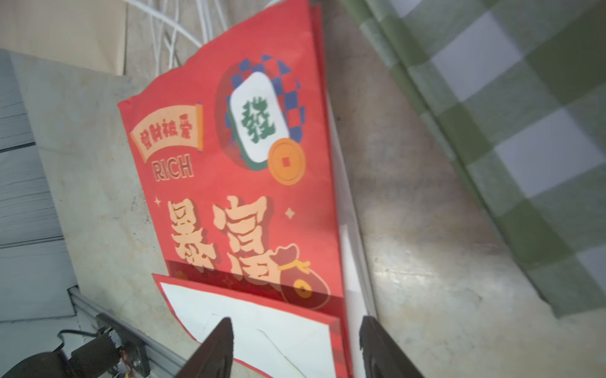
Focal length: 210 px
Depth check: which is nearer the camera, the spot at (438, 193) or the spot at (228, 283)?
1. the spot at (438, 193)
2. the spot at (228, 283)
1. the spot at (438, 193)
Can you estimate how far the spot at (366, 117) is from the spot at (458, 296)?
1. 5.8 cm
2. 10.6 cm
2. 10.6 cm
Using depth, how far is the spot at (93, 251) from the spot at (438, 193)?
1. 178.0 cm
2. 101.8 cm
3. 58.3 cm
3. 58.3 cm
